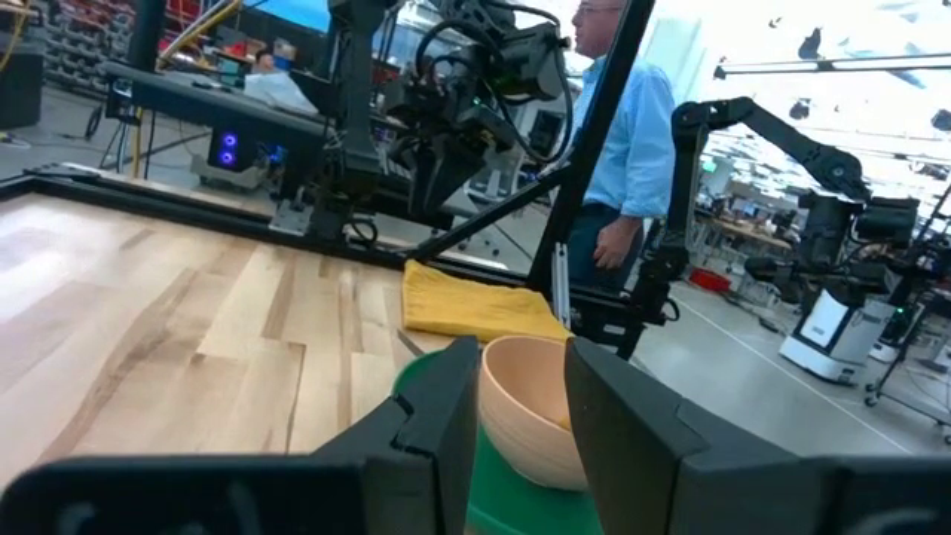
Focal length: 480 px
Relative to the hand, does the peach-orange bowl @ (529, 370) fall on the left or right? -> right
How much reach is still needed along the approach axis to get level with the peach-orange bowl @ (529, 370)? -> roughly 273 millimetres
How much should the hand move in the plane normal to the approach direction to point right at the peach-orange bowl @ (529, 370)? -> right: 33 millimetres, down: 170 millimetres
